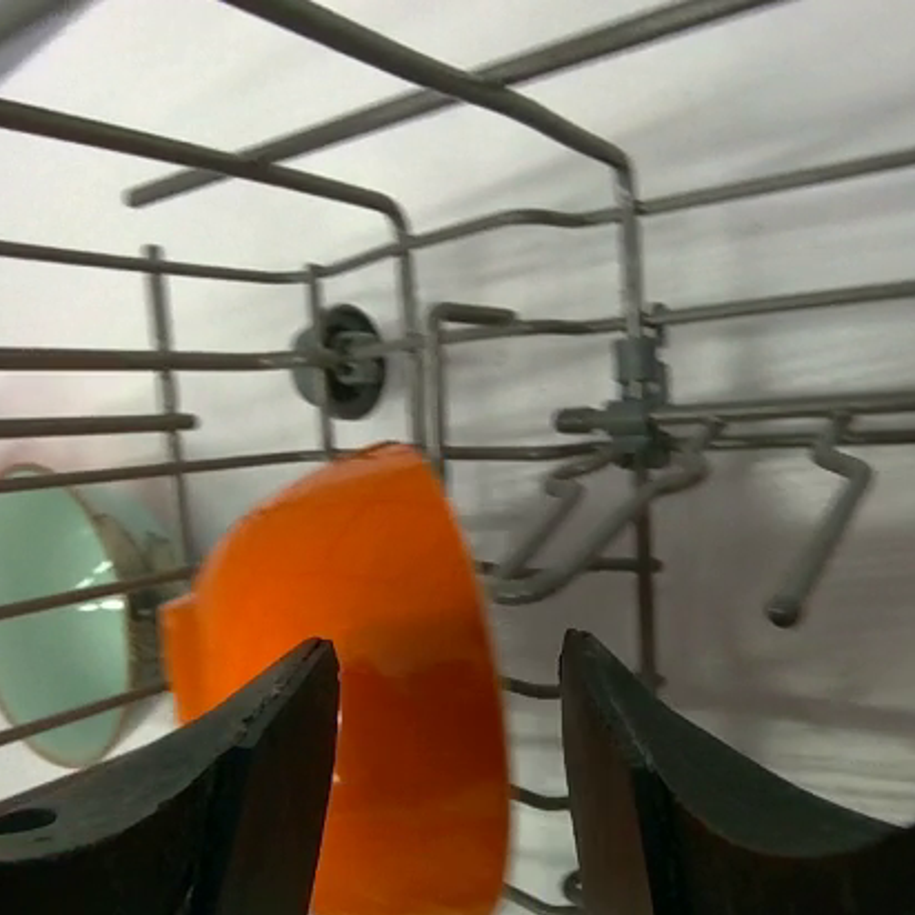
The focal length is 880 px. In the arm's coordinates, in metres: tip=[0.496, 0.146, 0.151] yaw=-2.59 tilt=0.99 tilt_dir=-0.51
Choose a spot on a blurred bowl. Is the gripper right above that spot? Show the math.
Blurred bowl: at (363, 689)
Where the gripper would land: (669, 599)
Gap right in the image ~ -0.022 m
Gap up in the image ~ -0.009 m
Image right, in the arm's axes = (cos(yaw), sin(yaw)) = (cos(-2.59), sin(-2.59)) = (-0.852, -0.524)
Image up, in the arm's axes = (-sin(yaw), cos(yaw)) = (0.524, -0.852)
Move = gap right * image right + gap up * image up = -0.022 * (-0.852, -0.524) + (-0.009) * (0.524, -0.852) = (0.014, 0.019) m
Goal = tip + move = (0.496, 0.146) + (0.014, 0.019) = (0.510, 0.165) m
Distance to move = sqrt(0.014**2 + 0.019**2) = 0.024 m
Lined up (within 0.02 m)? 0.024 >= 0.02, so no
